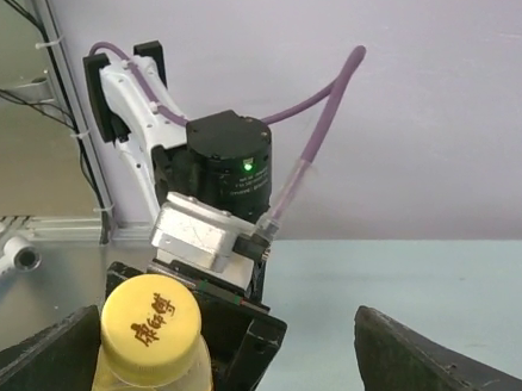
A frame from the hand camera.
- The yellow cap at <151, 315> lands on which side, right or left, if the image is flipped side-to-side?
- right
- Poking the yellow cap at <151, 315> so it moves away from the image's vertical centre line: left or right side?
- right
